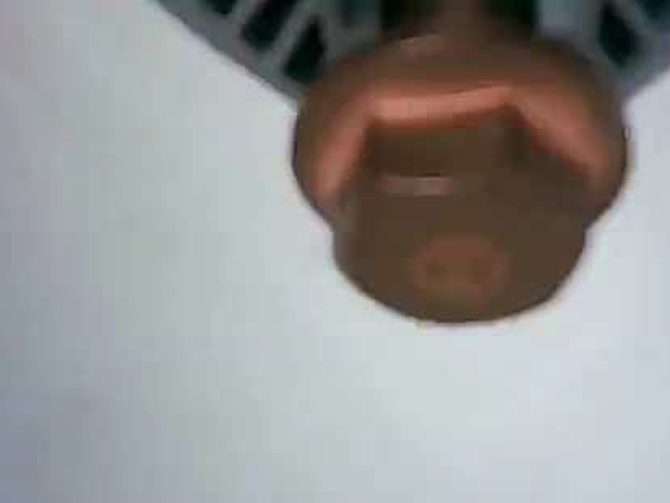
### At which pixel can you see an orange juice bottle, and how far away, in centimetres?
Can't see any orange juice bottle.

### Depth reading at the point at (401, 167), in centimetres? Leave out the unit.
6.7

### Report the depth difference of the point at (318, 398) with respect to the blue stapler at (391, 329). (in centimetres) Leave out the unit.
Not in frame.

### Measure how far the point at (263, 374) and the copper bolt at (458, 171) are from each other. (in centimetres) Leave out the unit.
22.4

